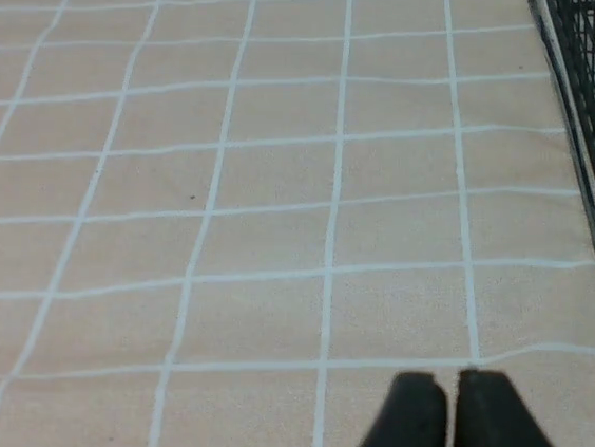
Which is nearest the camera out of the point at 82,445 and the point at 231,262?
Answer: The point at 82,445.
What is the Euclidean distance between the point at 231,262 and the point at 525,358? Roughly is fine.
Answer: Roughly 11 cm.
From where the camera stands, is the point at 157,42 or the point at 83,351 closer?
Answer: The point at 83,351.
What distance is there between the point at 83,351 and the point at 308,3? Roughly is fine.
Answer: Roughly 22 cm.
